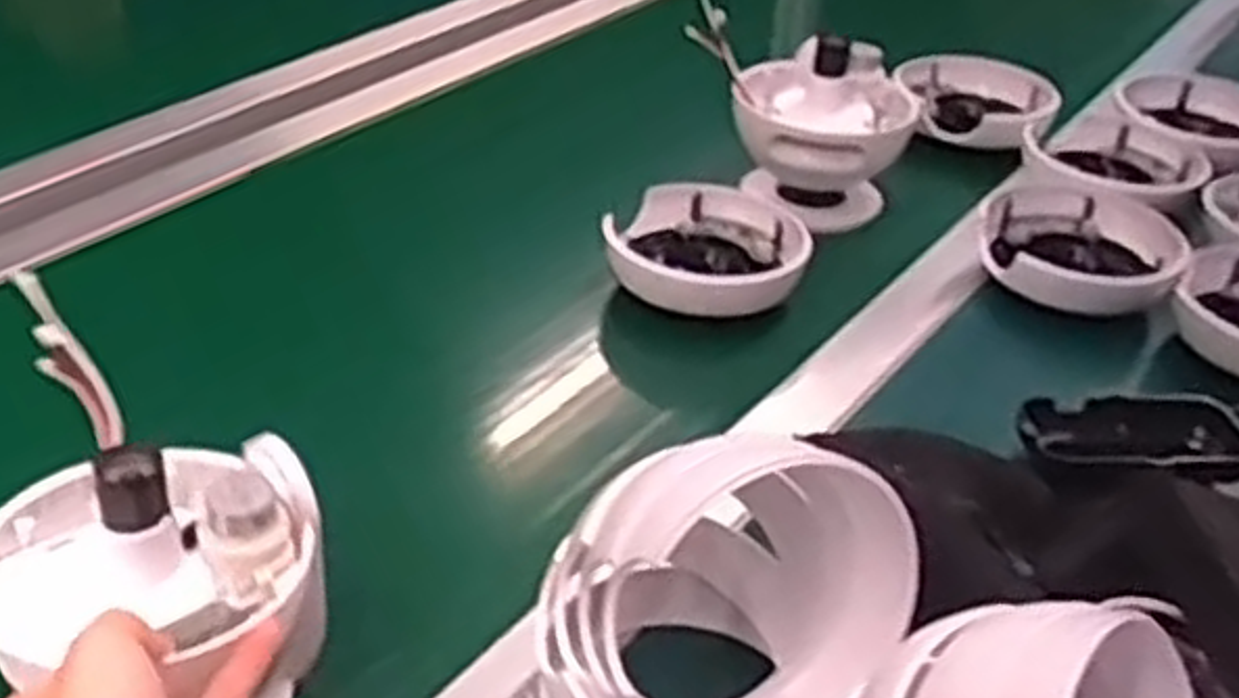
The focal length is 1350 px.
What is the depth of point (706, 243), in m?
0.769
